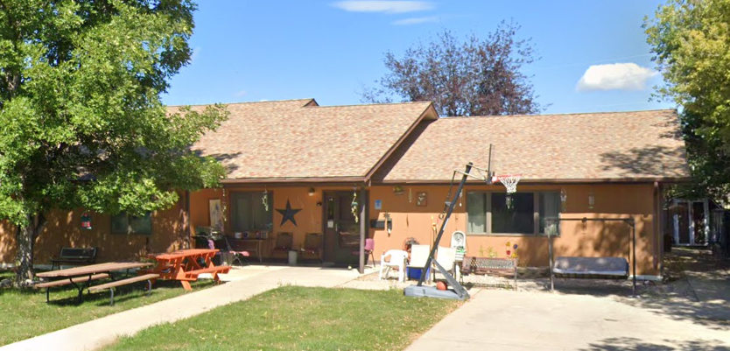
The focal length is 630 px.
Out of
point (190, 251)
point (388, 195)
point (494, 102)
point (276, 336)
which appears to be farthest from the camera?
point (494, 102)

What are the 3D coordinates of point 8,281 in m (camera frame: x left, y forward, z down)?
(8.00, 14.16, 2.38)

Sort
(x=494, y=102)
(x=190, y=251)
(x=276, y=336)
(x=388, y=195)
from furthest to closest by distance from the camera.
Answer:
(x=494, y=102)
(x=388, y=195)
(x=190, y=251)
(x=276, y=336)

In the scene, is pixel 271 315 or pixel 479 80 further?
pixel 479 80

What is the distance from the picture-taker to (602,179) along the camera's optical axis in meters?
14.8

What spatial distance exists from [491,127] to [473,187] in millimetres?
4003

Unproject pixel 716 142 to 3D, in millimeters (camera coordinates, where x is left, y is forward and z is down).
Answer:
(-10268, 18453, -972)

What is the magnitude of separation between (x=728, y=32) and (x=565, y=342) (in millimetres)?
7819

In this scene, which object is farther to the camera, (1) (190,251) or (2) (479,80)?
(2) (479,80)

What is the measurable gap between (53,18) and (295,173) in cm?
645

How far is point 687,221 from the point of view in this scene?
28.0 m

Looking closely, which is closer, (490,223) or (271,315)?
(271,315)

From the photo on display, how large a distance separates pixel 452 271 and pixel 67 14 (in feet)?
31.6

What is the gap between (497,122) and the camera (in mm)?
20141

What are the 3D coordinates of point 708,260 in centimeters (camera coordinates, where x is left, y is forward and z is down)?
(-1096, 2014, 271)

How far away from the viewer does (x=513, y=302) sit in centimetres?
1198

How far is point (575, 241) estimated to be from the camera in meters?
15.5

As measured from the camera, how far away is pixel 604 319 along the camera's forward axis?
10.5m

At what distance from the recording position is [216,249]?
18.0 meters

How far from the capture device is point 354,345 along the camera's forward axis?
8391 millimetres

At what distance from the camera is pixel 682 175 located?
47.2ft

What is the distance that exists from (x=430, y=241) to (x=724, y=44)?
8036 mm

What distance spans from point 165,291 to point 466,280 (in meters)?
6.85
